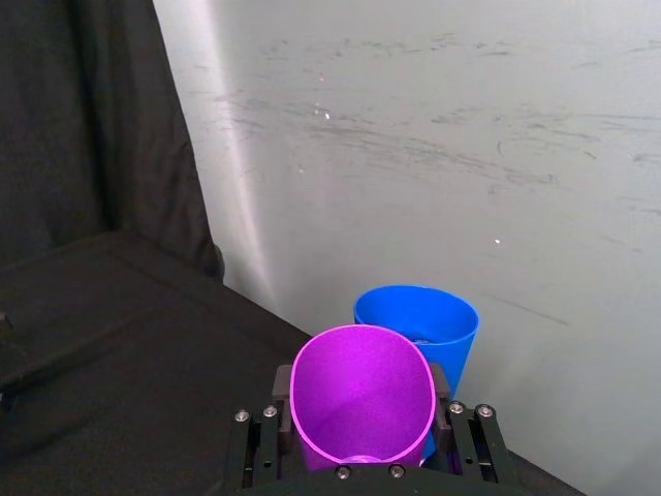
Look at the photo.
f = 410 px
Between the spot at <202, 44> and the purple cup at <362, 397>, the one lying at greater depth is the spot at <202, 44>.
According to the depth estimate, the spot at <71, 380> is 43.1 centimeters from the camera.
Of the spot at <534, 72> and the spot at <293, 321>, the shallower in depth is the spot at <534, 72>.
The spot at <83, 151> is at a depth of 70.9 centimeters.
